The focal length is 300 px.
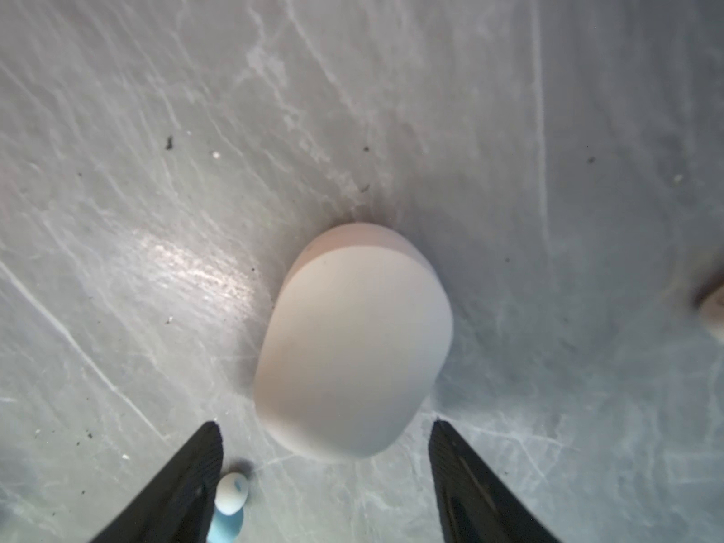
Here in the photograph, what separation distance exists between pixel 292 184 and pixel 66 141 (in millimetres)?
62

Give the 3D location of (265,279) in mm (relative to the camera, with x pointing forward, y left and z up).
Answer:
(89, 29, -2)

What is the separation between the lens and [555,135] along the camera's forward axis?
0.257 ft

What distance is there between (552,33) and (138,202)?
0.357 ft

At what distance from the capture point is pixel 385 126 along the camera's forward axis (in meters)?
0.075

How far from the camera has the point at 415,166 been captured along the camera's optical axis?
0.259 ft

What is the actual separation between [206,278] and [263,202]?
2.9cm

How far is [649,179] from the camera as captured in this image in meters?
0.083

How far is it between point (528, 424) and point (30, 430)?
190mm

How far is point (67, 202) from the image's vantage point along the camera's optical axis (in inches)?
3.05

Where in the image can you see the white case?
[353, 347]

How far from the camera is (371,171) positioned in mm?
79

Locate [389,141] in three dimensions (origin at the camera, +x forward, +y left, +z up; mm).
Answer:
(76, -6, 31)

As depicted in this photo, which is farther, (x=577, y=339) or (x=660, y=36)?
(x=577, y=339)

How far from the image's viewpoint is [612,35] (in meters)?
0.071

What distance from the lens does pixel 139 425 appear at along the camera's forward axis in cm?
10.9

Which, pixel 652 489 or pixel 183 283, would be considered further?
pixel 652 489

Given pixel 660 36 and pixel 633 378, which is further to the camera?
pixel 633 378
